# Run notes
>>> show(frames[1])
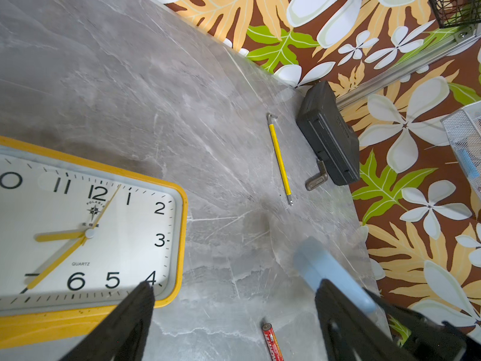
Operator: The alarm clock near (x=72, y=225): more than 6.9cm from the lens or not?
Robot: yes
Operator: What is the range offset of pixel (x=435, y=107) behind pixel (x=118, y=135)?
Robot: 39cm
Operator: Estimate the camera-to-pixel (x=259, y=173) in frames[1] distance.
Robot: 36cm
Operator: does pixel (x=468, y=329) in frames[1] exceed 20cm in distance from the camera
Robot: yes
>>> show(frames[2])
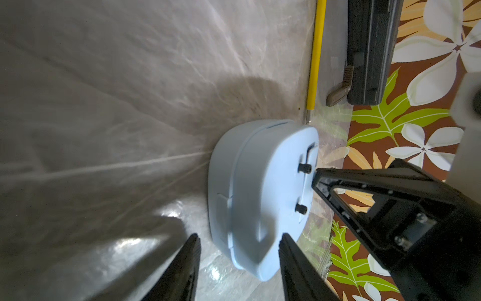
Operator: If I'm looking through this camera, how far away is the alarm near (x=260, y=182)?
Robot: 8cm
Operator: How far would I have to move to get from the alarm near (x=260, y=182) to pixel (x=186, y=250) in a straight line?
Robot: 5cm
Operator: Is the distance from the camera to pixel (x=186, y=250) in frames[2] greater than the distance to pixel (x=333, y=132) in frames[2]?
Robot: no
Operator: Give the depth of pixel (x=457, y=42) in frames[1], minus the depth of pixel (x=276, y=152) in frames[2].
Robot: 47cm
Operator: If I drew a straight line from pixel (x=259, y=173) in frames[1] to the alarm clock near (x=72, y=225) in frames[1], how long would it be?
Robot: 27cm
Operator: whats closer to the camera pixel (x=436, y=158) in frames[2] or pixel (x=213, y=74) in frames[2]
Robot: pixel (x=213, y=74) in frames[2]
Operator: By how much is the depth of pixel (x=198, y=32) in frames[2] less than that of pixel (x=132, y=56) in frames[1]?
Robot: 16cm
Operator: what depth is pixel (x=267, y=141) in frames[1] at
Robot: 41cm
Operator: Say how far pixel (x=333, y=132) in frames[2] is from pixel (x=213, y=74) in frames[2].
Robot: 34cm
